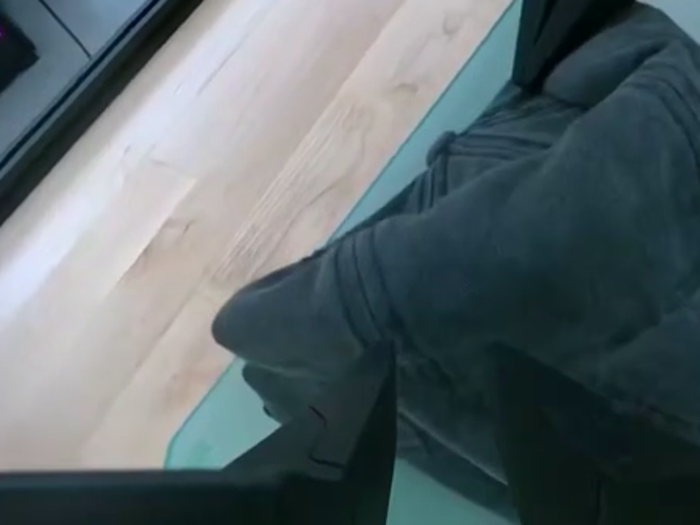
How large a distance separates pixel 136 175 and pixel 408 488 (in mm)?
248

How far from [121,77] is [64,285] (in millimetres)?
159

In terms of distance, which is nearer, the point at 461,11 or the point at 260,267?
the point at 260,267

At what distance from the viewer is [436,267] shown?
0.395ft

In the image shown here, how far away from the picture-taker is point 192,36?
1.235 feet

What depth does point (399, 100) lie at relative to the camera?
11.56 inches

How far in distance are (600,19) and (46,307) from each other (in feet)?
1.016

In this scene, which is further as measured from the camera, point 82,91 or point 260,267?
point 82,91

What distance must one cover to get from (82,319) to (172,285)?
0.055 meters

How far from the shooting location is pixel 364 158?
28.2 centimetres

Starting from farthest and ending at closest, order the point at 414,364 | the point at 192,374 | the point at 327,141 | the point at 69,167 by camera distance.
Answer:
the point at 69,167
the point at 327,141
the point at 192,374
the point at 414,364

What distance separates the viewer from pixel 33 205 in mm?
340

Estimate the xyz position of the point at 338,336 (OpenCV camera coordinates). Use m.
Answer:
(-0.003, 0.018, 0.124)

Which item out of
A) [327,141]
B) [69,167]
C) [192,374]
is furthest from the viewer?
[69,167]

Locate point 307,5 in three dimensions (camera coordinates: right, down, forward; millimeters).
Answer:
(-30, -180, 357)

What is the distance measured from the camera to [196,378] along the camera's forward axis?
25.0 cm

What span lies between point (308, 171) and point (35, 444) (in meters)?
0.196

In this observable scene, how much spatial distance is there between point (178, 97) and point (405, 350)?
292 mm

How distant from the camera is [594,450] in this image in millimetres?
59

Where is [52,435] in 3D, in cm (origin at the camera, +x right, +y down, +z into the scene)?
(-14.7, 8.6, 25.9)

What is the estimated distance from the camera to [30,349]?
0.943 feet

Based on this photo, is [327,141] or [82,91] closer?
[327,141]

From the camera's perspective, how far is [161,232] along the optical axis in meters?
0.299
